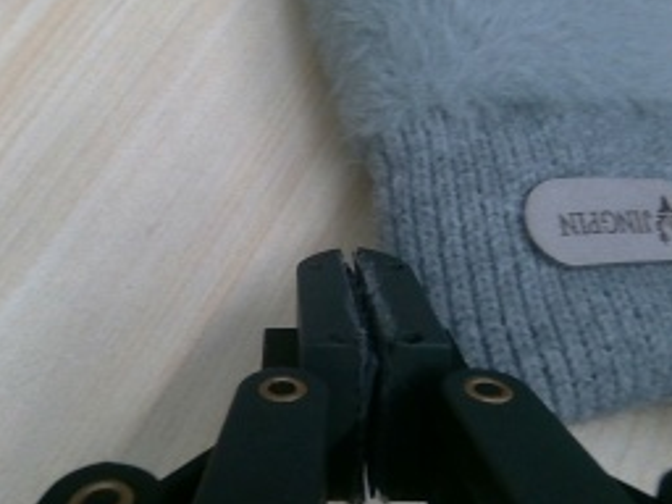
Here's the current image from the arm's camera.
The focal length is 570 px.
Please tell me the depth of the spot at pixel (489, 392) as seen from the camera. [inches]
~2.8 inches
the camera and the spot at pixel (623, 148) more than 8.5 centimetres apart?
yes
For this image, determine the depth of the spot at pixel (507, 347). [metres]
~0.099 metres
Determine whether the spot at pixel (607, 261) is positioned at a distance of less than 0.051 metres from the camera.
no
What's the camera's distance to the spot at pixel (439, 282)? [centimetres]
~9.8 centimetres
